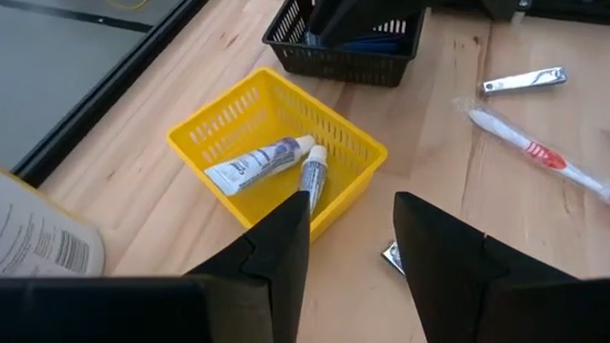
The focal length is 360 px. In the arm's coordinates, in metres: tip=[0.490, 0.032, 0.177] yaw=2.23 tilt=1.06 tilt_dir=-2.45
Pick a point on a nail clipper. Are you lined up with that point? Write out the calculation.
Nail clipper: pixel (524, 81)
Where the gripper would land if lowered straight down: below the image
Error right in the image: about 0.183 m
Error up in the image: about 0.223 m
Image right, in the arm's axes = (cos(yaw), sin(yaw)) = (cos(2.23), sin(2.23)) = (-0.612, 0.790)
Image up, in the arm's axes = (-sin(yaw), cos(yaw)) = (-0.790, -0.612)
Move = error right * image right + error up * image up = 0.183 * (-0.612, 0.790) + 0.223 * (-0.790, -0.612) = (-0.288, 0.008) m
Goal = tip + move = (0.490, 0.032) + (-0.288, 0.008) = (0.202, 0.040) m
Length of the move = sqrt((-0.288)^2 + 0.008^2) = 0.288 m
Lined up (within 0.02 m)? 0.288 >= 0.02, so no
